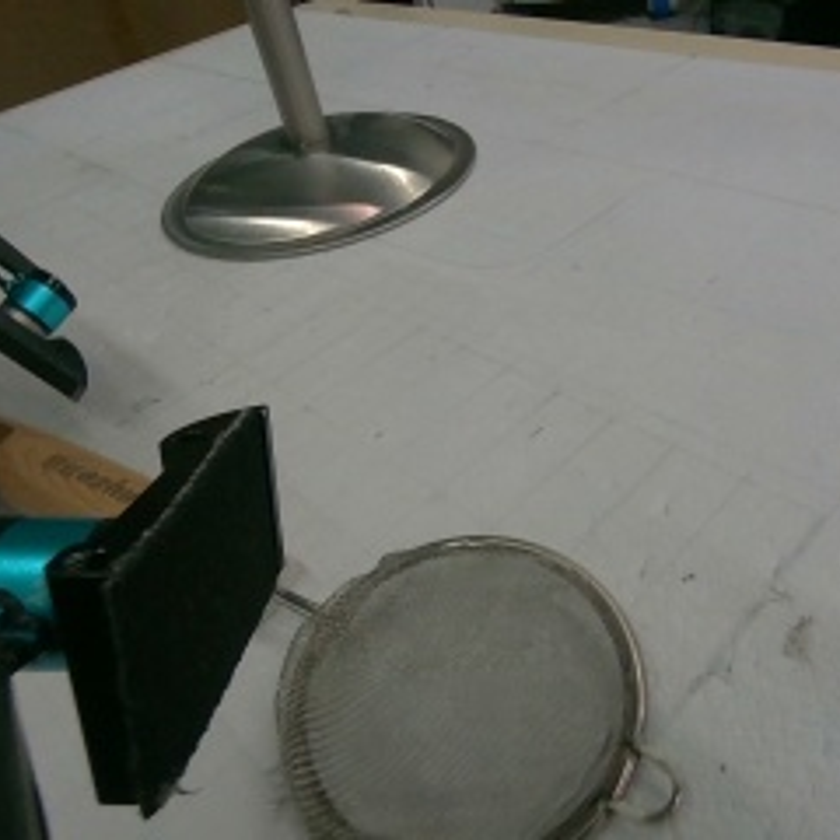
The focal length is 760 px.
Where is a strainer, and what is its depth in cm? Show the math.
Pixel: (463, 691)
Edges: (278, 713), (643, 673)
Apparent size = √((643 - 278)² + (713 - 673)²) = 367 px
Physical size ≈ 7.5 cm
Distance from the camera = focal length × physical size / apparent size = 760 × 7.5 / 367 = 15.5 cm
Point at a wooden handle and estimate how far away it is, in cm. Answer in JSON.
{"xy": [50, 481], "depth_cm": 19.0}
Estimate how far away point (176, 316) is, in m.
0.283
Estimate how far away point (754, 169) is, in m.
0.302
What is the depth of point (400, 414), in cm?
22.1
